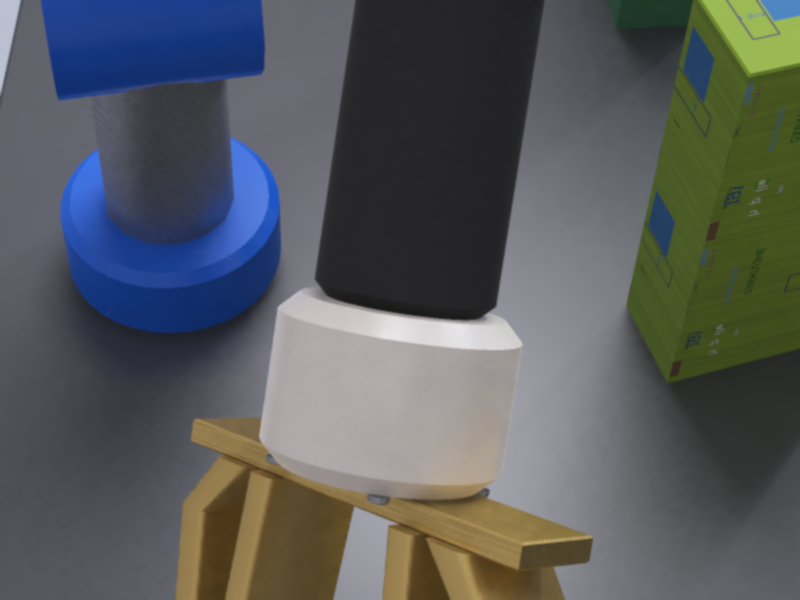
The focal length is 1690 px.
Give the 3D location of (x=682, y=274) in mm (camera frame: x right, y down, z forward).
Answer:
(101, -9, 601)

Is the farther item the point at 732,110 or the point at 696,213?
the point at 696,213

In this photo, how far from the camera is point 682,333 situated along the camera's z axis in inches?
24.25

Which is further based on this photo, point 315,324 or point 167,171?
point 167,171

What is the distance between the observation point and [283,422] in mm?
365

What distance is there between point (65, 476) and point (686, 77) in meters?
0.259

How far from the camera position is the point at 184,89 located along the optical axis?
57.2 centimetres

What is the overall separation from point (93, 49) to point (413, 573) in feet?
0.824

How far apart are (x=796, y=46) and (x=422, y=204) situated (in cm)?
21.4

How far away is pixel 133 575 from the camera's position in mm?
582

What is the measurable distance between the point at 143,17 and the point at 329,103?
0.652 ft

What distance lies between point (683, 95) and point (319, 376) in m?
0.250

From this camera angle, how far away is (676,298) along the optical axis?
0.612 meters

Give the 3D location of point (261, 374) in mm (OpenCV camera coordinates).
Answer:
(-52, 28, 637)

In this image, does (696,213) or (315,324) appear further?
(696,213)

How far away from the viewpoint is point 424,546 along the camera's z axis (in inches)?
14.05

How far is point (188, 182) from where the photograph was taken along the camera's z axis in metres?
0.608

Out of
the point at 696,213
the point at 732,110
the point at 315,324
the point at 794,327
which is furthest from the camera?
the point at 794,327

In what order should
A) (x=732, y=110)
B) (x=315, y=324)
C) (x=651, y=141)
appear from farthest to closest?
(x=651, y=141), (x=732, y=110), (x=315, y=324)

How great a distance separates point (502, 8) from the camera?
0.354 m

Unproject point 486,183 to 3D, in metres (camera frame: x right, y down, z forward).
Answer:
(0.018, -0.025, 0.360)

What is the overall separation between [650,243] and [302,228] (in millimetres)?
145

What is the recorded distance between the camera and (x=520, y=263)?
67.6 centimetres
